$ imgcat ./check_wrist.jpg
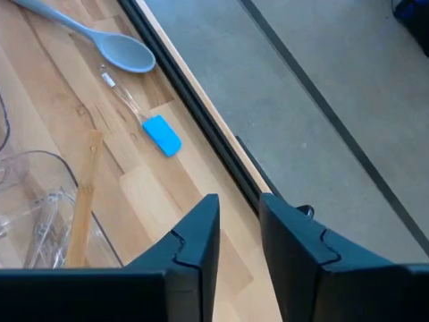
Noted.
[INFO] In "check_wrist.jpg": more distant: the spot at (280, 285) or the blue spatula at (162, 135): the blue spatula at (162, 135)
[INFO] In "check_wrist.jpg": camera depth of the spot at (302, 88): 65.9 inches
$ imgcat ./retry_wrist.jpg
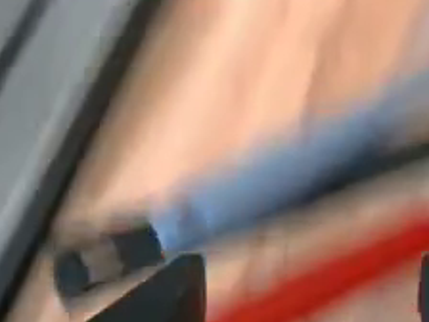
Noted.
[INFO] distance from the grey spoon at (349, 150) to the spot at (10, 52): 67.0 inches
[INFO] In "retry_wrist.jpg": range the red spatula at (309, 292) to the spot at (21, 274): 9.5 inches
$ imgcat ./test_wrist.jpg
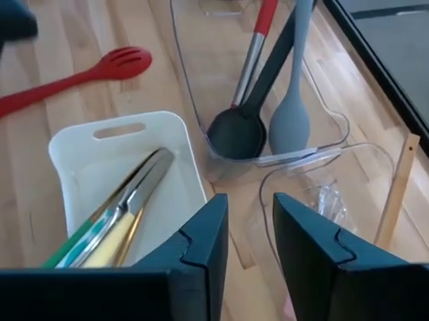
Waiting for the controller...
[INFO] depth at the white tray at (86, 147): 13.0 inches
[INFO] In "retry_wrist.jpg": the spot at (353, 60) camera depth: 14.8 inches
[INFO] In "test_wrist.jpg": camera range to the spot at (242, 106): 15.4 inches
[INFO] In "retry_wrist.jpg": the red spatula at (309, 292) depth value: 8.2 inches
